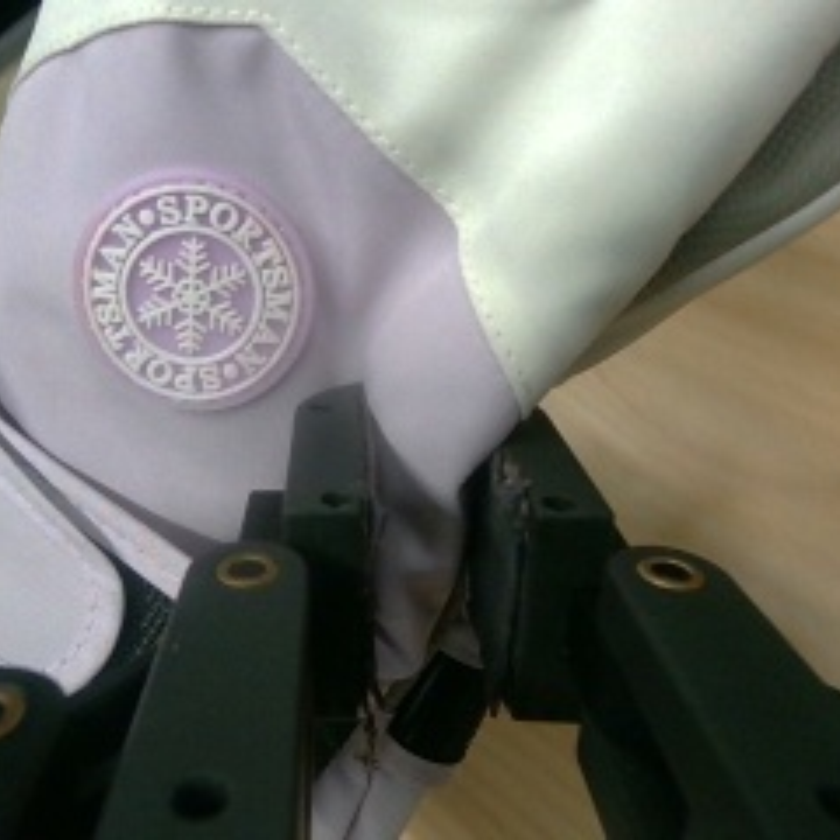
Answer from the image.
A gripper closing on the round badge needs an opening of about 2.7 cm.
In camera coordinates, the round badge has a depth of 9.2 cm.
